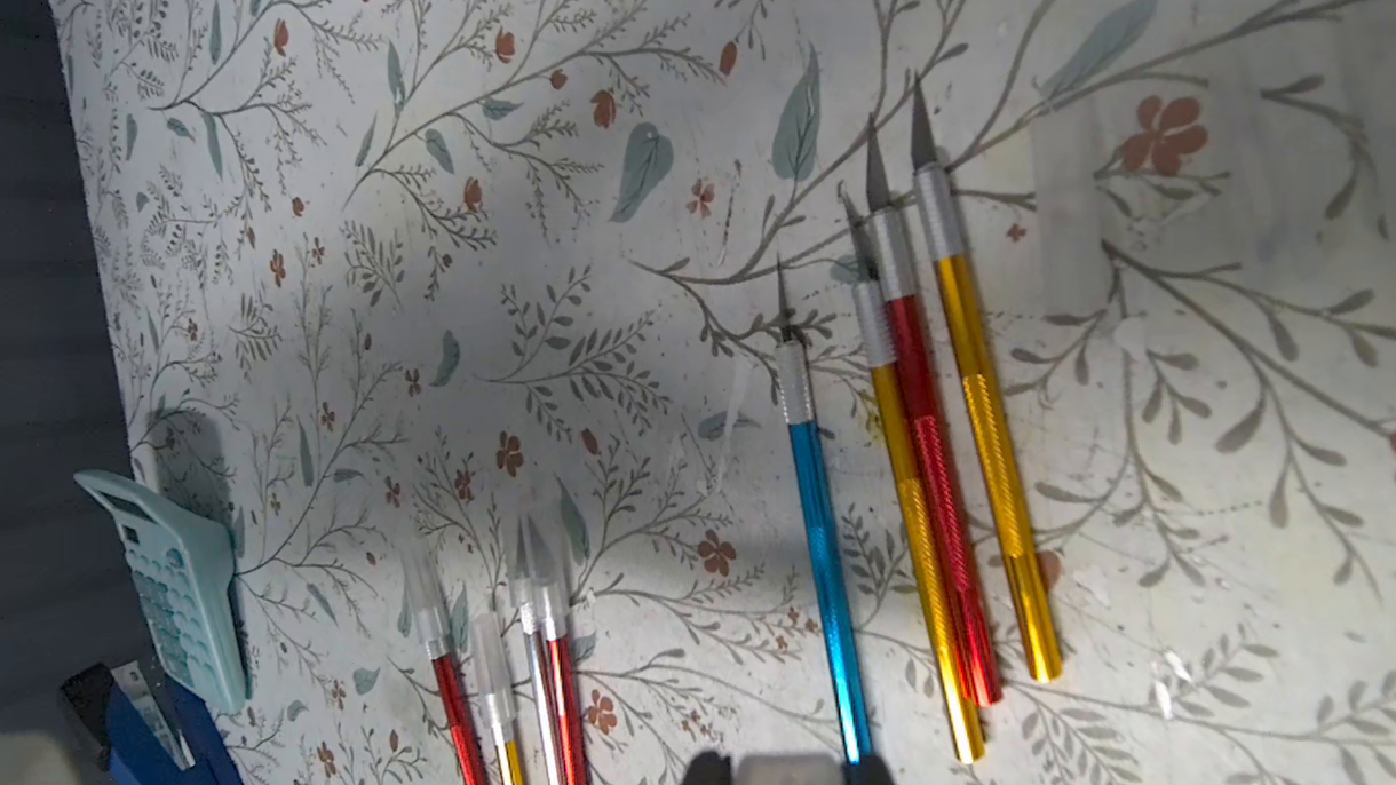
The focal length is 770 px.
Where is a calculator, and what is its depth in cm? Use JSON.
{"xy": [181, 555], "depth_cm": 45.0}
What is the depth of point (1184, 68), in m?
0.153
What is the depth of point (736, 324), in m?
0.226
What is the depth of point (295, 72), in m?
0.363
